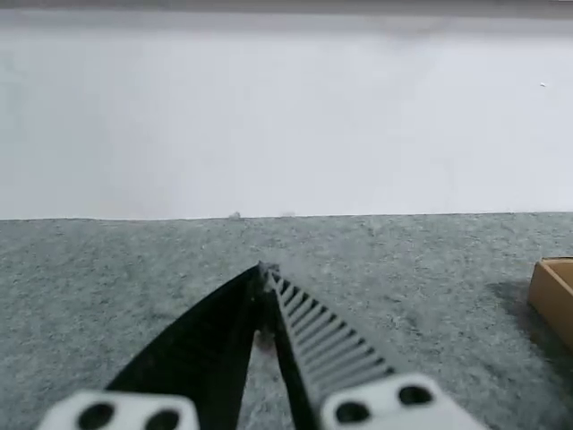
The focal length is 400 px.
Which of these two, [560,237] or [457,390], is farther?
[560,237]

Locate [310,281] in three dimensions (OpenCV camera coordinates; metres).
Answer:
(0.022, 0.057, 0.357)

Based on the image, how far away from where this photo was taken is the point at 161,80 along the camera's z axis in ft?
1.313

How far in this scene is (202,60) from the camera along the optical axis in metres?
0.394

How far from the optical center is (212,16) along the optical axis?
1.235 feet

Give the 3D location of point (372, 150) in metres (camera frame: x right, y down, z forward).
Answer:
(0.096, -0.075, 0.447)

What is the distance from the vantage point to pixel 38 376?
10.21 inches

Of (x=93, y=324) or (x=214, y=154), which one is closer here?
(x=93, y=324)

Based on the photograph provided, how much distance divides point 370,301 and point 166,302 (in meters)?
0.167

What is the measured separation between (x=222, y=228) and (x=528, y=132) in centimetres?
35.1

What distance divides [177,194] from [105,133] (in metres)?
0.097

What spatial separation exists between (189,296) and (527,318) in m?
0.273

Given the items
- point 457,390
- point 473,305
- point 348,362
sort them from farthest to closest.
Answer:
point 473,305 > point 457,390 > point 348,362

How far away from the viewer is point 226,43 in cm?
38.7

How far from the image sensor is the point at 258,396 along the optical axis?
0.251 meters

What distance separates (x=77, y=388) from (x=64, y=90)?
0.951ft

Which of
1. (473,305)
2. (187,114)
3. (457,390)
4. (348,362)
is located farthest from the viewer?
(187,114)

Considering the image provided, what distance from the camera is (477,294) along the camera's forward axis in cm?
34.9

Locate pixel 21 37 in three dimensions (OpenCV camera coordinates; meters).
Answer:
(-0.247, -0.169, 0.377)

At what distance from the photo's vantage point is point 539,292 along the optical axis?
1.065 ft

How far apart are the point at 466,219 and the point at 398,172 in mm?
96

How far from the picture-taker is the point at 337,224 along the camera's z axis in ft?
1.470

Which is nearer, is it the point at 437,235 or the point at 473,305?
the point at 473,305
